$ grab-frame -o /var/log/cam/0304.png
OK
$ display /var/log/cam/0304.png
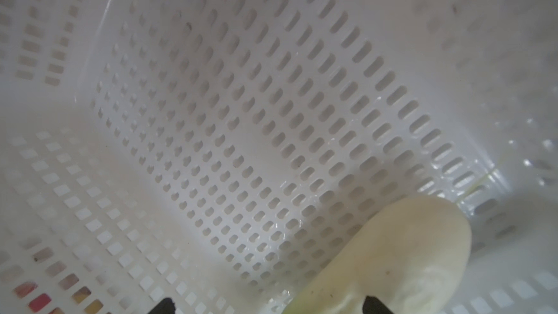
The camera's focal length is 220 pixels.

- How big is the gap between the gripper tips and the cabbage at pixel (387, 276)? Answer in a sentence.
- I estimate 6.0cm.
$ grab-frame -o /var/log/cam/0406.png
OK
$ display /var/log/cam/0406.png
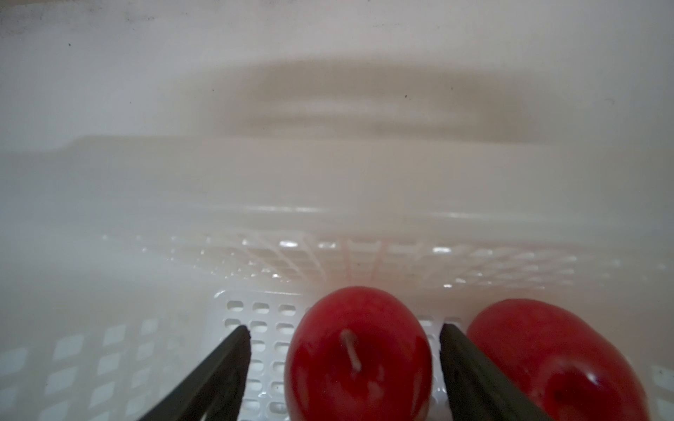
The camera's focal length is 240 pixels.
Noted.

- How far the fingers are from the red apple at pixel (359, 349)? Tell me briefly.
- About 2.0cm from the red apple at pixel (359, 349).
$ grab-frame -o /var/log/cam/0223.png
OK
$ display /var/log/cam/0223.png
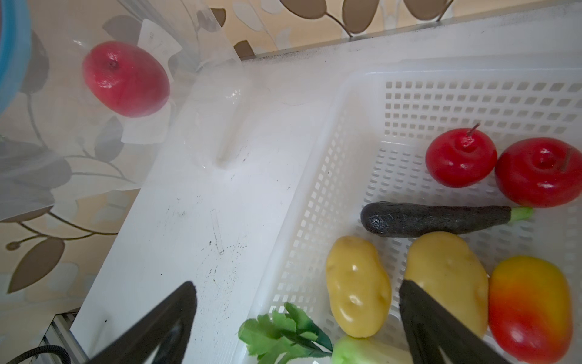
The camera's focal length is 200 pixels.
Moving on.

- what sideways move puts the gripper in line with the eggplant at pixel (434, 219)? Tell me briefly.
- 14.7cm right or so.
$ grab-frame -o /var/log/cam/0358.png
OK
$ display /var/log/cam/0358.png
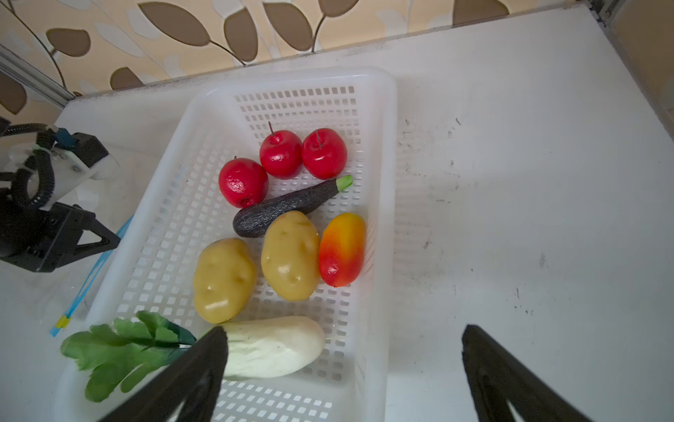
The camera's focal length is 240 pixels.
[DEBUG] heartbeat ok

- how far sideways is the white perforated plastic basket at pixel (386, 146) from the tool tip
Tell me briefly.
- Just about 4.1cm right.
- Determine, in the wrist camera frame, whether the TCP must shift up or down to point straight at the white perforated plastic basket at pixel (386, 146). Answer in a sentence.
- It has to go up to point at the white perforated plastic basket at pixel (386, 146).
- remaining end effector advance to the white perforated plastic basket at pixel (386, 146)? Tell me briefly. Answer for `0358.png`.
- 15.9cm.
